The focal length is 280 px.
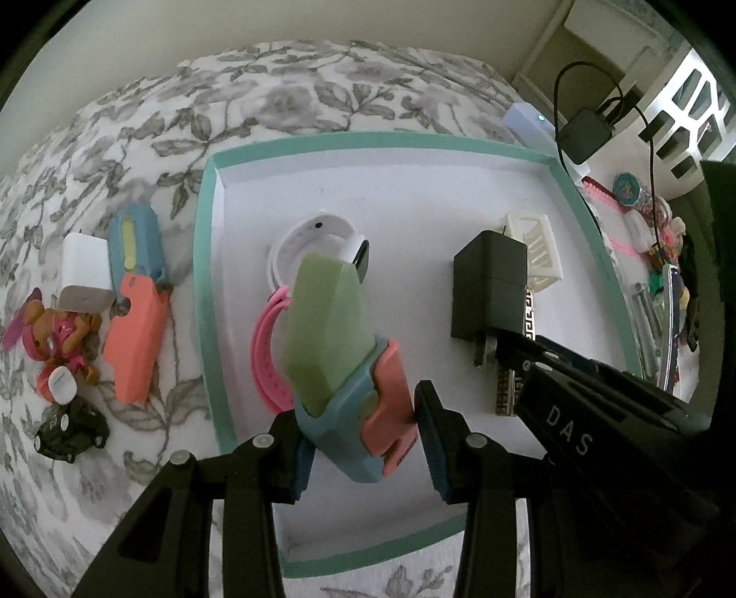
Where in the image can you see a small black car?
(69, 433)

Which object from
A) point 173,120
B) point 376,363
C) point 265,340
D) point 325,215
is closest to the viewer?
point 376,363

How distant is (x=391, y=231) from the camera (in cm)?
16.8

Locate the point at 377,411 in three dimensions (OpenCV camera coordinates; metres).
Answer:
(0.003, 0.029, 0.084)

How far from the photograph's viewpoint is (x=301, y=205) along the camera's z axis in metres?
0.16

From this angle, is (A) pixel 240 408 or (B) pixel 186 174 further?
(B) pixel 186 174

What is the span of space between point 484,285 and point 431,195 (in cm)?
9.0

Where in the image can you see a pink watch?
(272,350)

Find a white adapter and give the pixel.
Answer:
(85, 262)

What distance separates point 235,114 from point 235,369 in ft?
0.69

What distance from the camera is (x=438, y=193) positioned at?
0.18 metres

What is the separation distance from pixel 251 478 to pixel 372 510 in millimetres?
95

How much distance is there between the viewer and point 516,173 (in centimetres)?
20.9

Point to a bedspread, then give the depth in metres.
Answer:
[285,92], 0.195 metres

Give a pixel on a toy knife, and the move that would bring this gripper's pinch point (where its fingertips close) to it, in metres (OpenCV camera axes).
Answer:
(341, 350), offset (-0.006, -0.026, -0.061)

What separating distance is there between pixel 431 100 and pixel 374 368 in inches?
11.29

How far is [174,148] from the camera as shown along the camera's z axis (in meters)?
0.16

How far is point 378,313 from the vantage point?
153 mm

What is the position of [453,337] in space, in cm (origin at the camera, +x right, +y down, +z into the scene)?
(5.0, 1.2, 15.7)

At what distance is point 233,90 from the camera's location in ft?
0.62

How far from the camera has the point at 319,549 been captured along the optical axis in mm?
111

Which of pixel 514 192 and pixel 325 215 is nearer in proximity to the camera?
pixel 325 215
